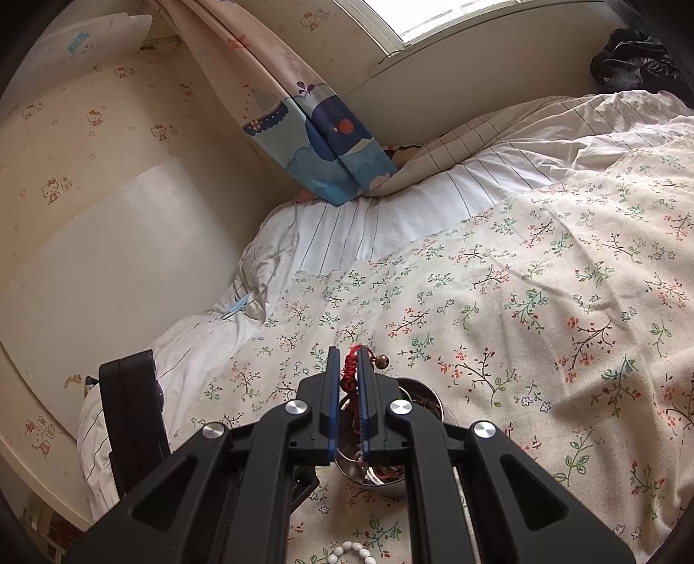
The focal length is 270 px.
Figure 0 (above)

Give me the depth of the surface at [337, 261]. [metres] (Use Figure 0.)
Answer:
about 0.656 m
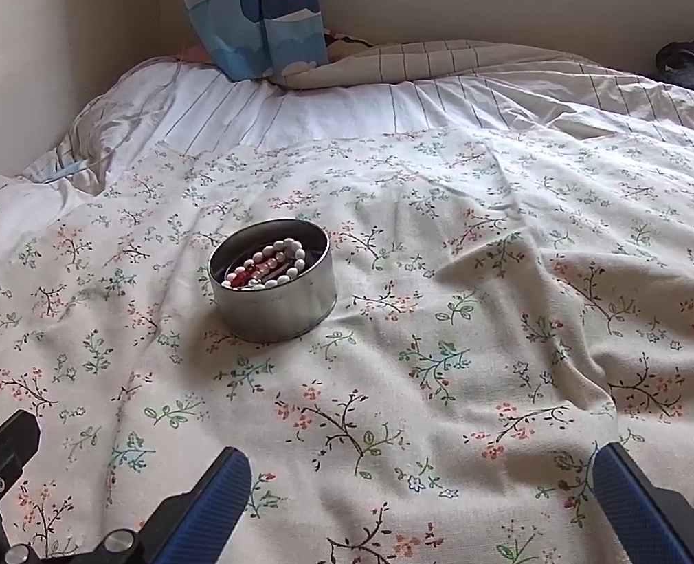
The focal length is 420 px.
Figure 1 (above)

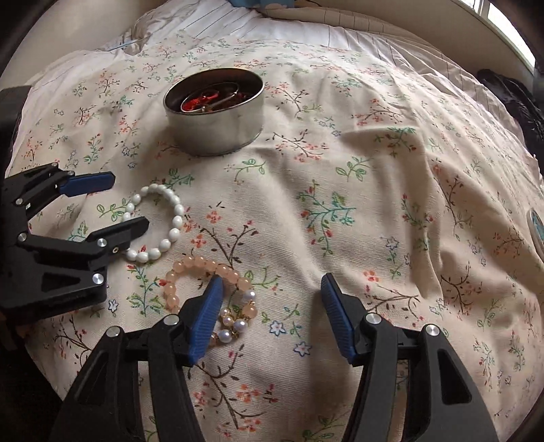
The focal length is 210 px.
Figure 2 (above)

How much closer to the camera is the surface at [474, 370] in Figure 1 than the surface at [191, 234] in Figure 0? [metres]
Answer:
0.561 m
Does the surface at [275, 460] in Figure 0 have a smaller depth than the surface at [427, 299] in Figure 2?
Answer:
yes
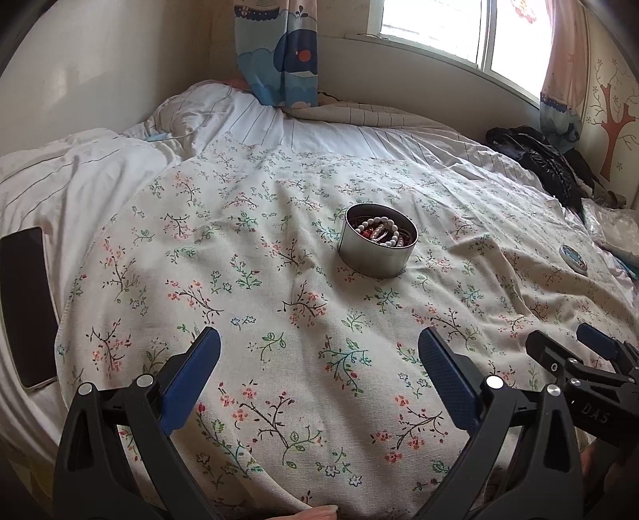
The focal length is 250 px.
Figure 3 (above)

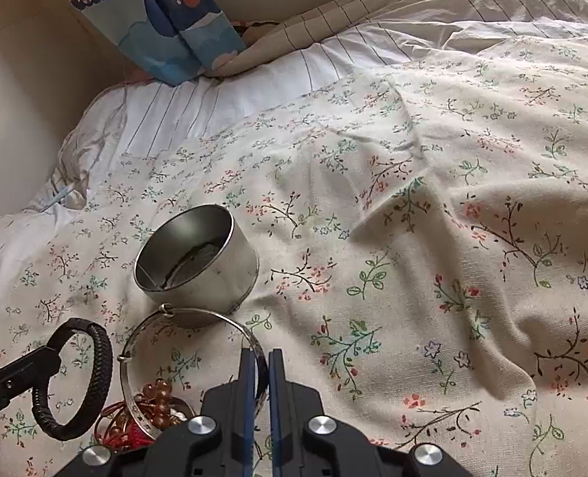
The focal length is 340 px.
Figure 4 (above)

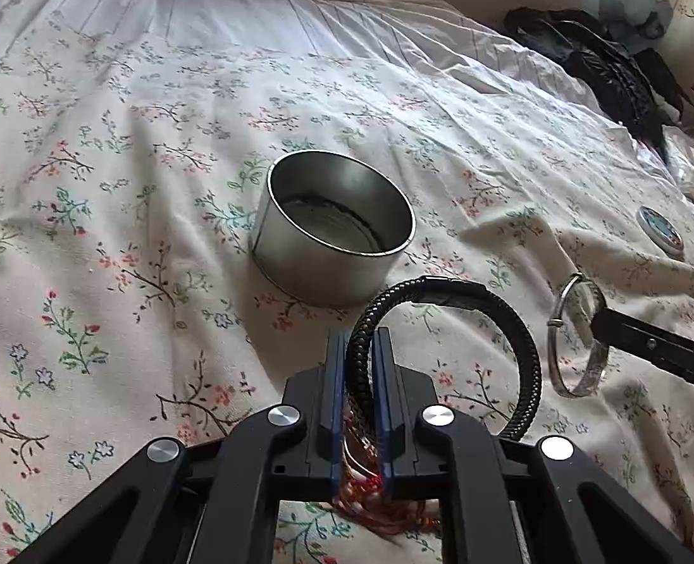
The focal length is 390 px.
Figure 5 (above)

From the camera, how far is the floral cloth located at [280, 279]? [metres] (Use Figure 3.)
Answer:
about 0.278 m
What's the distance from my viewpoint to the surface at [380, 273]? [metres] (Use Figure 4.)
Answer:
about 0.220 m
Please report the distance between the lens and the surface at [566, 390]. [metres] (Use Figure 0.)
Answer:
about 0.140 m
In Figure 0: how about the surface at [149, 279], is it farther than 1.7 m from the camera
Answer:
no
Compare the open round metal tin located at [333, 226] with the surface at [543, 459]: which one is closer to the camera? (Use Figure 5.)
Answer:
the surface at [543, 459]
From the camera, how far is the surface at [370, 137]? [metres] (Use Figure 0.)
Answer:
about 0.792 m
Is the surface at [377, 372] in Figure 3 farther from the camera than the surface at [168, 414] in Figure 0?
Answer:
no
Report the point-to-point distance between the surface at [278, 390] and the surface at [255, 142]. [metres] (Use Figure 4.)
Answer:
about 0.425 m
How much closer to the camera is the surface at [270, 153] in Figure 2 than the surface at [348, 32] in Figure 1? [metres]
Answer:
0.858 m
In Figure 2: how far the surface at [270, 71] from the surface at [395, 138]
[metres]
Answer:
about 0.205 m
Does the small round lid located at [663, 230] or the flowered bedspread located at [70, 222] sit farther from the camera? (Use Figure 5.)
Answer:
the small round lid
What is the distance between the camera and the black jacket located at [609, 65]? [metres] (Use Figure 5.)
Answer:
about 0.780 m
